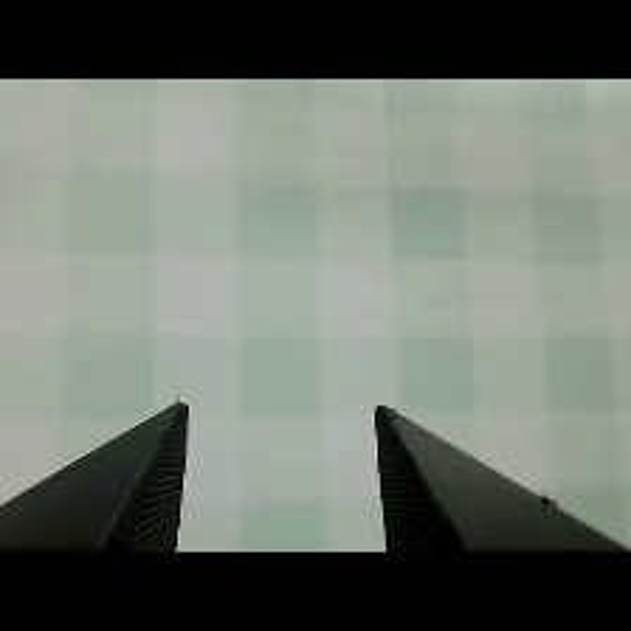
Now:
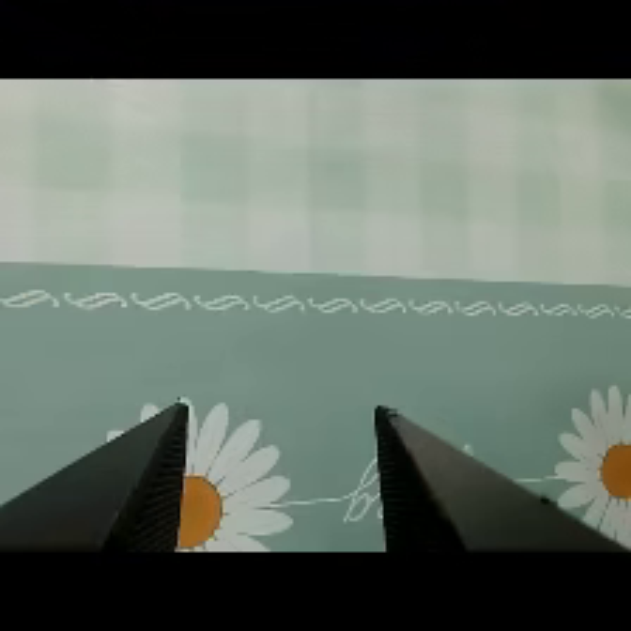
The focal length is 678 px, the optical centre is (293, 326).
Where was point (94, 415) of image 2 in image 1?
out of view
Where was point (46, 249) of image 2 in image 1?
out of view
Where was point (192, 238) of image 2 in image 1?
out of view
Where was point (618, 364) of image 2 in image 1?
out of view
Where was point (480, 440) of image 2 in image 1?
out of view
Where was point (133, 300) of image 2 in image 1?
out of view
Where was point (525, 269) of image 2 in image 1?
out of view
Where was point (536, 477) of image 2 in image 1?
out of view
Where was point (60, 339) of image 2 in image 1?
out of view
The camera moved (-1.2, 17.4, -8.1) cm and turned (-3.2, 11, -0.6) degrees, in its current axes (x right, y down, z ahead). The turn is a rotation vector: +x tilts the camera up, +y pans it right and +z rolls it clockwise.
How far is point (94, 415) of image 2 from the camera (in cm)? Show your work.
Same point in image 1: out of view, so can't triangulate
Depth by eye ≈ 35.0 cm
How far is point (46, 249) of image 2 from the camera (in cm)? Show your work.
Same point in image 1: out of view, so can't triangulate
Depth by eye ≈ 35.0 cm
